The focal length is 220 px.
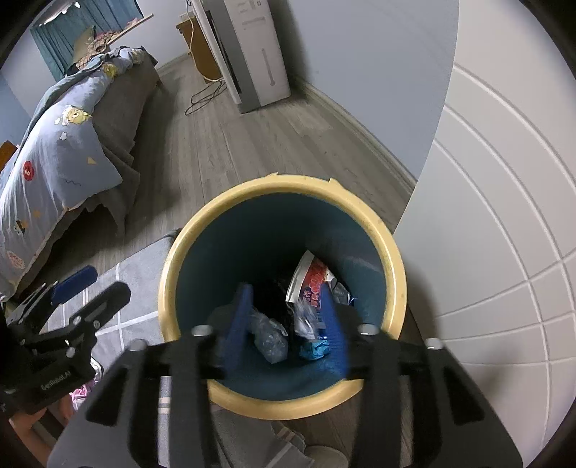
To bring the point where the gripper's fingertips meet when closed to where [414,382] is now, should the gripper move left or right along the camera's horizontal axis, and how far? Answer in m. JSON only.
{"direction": "right", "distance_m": 0.051}

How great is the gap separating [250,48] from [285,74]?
0.633ft

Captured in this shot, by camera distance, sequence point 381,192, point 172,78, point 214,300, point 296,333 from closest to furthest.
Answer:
point 214,300, point 296,333, point 381,192, point 172,78

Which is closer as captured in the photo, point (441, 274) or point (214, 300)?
point (441, 274)

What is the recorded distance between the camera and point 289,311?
345mm

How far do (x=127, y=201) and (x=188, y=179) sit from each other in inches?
10.77

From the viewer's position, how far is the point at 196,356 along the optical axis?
0.063m

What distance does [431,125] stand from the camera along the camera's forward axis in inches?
12.13

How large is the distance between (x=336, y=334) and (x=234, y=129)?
0.856 metres

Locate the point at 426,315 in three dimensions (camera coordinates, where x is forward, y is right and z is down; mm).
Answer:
(313, 248, 141)

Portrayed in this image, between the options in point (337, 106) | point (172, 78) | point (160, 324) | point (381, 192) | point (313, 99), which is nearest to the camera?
point (160, 324)

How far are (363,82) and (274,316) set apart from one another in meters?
0.561

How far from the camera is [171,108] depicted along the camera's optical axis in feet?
3.504

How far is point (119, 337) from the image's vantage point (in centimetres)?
24.0

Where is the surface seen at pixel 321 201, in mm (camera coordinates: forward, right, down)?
(248, 41, -39)

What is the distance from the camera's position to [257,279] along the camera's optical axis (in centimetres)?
38.8

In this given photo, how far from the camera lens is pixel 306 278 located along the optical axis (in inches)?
13.76

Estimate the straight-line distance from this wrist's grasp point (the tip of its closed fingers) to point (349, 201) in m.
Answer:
0.137

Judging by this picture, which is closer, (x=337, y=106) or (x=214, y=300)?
(x=214, y=300)

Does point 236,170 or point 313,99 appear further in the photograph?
point 313,99

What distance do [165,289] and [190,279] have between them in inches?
1.53

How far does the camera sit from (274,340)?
327 mm

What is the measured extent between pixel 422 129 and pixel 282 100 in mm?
668

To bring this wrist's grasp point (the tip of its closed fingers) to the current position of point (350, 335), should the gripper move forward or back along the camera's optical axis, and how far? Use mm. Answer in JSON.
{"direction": "back", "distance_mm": 49}

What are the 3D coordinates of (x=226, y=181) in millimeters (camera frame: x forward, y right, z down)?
(647, -181, -164)

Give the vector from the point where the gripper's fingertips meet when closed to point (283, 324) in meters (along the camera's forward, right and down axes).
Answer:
(0.220, -0.004, 0.113)

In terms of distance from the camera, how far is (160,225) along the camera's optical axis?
630 millimetres
